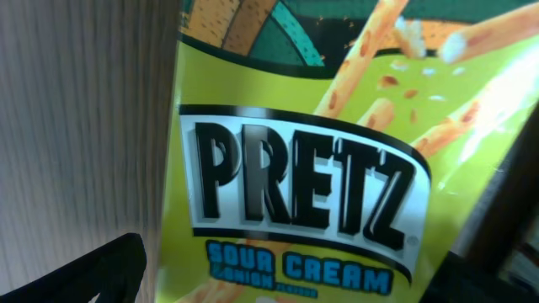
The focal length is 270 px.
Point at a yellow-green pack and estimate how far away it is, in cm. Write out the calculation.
Position in the image: (354, 102)
Edges: (168, 151), (506, 151)
Apparent size = 506 - 168 = 338 px
Physical size: about 8.0 cm
Distance = focal length * physical size / apparent size = 270 * 8.0 / 338 = 6.4 cm
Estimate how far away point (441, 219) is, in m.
0.062
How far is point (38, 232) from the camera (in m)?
0.145
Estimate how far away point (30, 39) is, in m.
0.108
